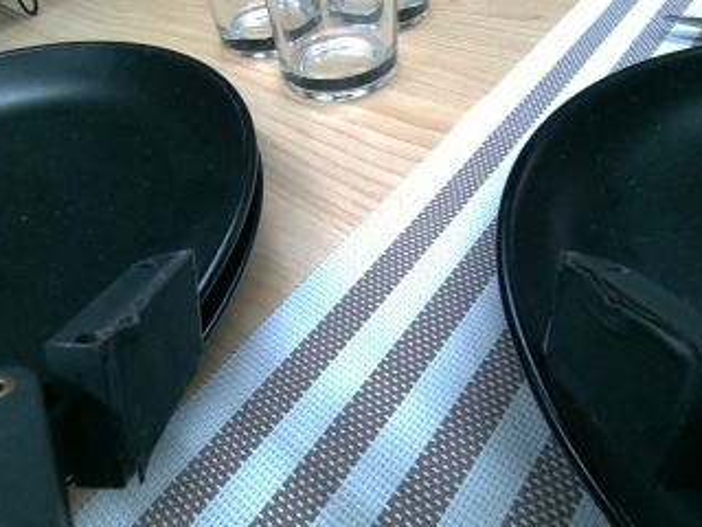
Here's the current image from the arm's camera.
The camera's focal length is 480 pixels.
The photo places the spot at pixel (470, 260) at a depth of 15.5 centimetres.
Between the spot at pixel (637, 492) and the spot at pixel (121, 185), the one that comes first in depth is the spot at pixel (637, 492).
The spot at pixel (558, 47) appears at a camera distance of 23.2 centimetres.
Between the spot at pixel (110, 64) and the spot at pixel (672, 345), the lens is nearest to the spot at pixel (672, 345).
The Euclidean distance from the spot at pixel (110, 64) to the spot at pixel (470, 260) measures 17.1 centimetres.
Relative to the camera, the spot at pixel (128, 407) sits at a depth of 6.8 centimetres.
